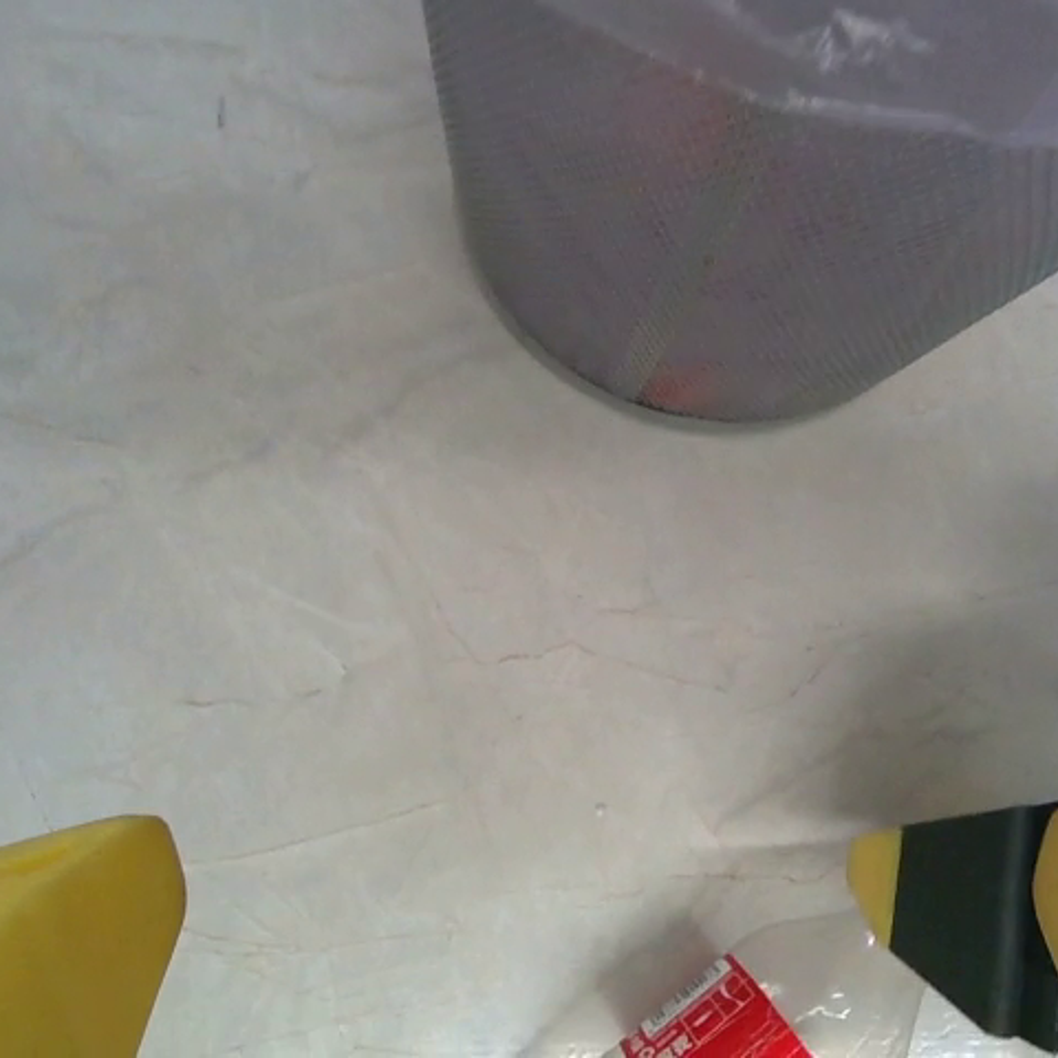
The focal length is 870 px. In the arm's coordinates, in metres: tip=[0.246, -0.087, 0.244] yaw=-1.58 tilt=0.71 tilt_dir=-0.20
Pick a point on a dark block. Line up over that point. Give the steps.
Dark block: pixel (977, 935)
Where the gripper would land: (500, 779)
Gap right in the image ≈ 0.119 m
Gap up in the image ≈ -0.037 m
Image right, in the arm's axes = (cos(yaw), sin(yaw)) = (cos(-1.58), sin(-1.58)) = (-0.009, -1.000)
Image up, in the arm's axes = (-sin(yaw), cos(yaw)) = (1.000, -0.009)
Move = gap right × image right + gap up × image up = 0.119 × (-0.009, -1.000) + (-0.037) × (1.000, -0.009) = (-0.038, -0.119) m
Target = tip + move = (0.246, -0.087) + (-0.038, -0.119) = (0.208, -0.206) m
Length of the move = √((-0.038)² + (-0.119)²) = 0.125 m
Lined up already (within 0.02 m)? 0.125 ≥ 0.02, so no
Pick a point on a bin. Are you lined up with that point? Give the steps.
Bin: pixel (790, 245)
Where the gripper would land: (500, 779)
Gap right in the image ≈ 0.055 m
Gap up in the image ≈ 0.122 m
Image right, in the arm's axes = (cos(yaw), sin(yaw)) = (cos(-1.58), sin(-1.58)) = (-0.009, -1.000)
Image up, in the arm's axes = (-sin(yaw), cos(yaw)) = (1.000, -0.009)
Move = gap right × image right + gap up × image up = 0.055 × (-0.009, -1.000) + 0.122 × (1.000, -0.009) = (0.122, -0.056) m
Target = tip + move = (0.246, -0.087) + (0.122, -0.056) = (0.368, -0.143) m
Length of the move = √(0.122² + (-0.056)²) = 0.134 m
Lined up (within 0.02 m)? 0.134 ≥ 0.02, so no
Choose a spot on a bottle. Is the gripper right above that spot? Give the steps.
Bottle: pixel (706, 1017)
Where the gripper would land: (500, 779)
Gap right in the image ≈ 0.066 m
Gap up in the image ≈ -0.073 m
Image right, in the arm's axes = (cos(yaw), sin(yaw)) = (cos(-1.58), sin(-1.58)) = (-0.009, -1.000)
Image up, in the arm's axes = (-sin(yaw), cos(yaw)) = (1.000, -0.009)
Move = gap right × image right + gap up × image up = 0.066 × (-0.009, -1.000) + (-0.073) × (1.000, -0.009) = (-0.074, -0.065) m
Target = tip + move = (0.246, -0.087) + (-0.074, -0.065) = (0.172, -0.152) m
Length of the move = √((-0.074)² + (-0.065)²) = 0.098 m
Lined up (within 0.02 m)? 0.098 ≥ 0.02, so no
